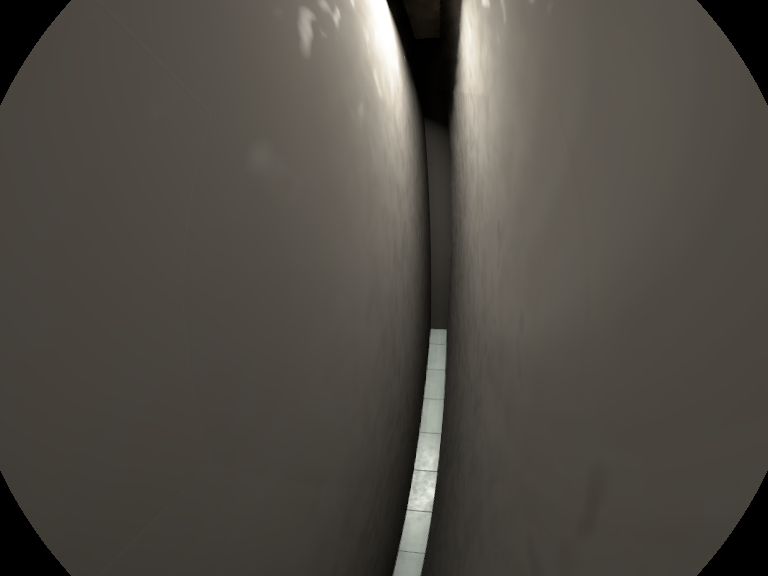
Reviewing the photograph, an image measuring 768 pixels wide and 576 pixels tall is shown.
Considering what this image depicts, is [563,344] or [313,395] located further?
[313,395]

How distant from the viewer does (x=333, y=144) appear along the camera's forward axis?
0.183 m

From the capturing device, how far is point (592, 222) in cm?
9.2

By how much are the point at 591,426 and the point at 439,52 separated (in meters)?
1.903

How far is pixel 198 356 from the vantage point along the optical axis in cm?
7.5

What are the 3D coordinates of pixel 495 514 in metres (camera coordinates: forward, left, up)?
(0.166, -0.110, -0.224)

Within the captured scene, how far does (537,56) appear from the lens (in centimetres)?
10.2

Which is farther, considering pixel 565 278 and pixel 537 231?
pixel 537 231

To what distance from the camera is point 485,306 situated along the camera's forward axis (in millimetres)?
402

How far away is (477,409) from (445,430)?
3.220 feet

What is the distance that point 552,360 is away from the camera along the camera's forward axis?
0.136 meters

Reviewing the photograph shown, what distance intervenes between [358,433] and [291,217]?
0.248m

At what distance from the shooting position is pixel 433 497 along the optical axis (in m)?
1.251

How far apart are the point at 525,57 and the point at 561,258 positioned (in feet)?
0.534

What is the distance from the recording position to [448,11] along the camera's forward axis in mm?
442

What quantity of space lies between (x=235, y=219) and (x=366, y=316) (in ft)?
0.699

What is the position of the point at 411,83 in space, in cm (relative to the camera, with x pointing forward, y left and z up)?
(75.2, -10.4, 77.5)

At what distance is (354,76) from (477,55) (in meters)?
0.239

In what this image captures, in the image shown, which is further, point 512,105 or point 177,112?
point 512,105

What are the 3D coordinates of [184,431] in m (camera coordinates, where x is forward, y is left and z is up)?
(0.063, 0.072, -0.052)

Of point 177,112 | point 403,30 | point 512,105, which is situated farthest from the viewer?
point 403,30

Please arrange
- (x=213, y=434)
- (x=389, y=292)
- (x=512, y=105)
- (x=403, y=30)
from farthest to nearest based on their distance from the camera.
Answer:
(x=403, y=30) > (x=389, y=292) > (x=512, y=105) > (x=213, y=434)

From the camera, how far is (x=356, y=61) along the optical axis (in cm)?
20.9
